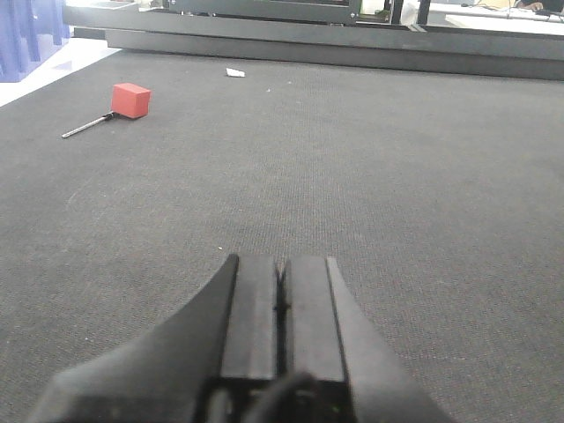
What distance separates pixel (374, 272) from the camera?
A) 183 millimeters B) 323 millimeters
B)
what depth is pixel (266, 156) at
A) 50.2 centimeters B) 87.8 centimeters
A)
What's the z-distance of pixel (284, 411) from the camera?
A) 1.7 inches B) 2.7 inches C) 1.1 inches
B)
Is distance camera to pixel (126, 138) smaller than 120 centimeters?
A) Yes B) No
A)
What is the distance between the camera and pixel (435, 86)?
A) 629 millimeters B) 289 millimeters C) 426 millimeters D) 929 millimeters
D)
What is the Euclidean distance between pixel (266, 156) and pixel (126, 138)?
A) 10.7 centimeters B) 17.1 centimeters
B)
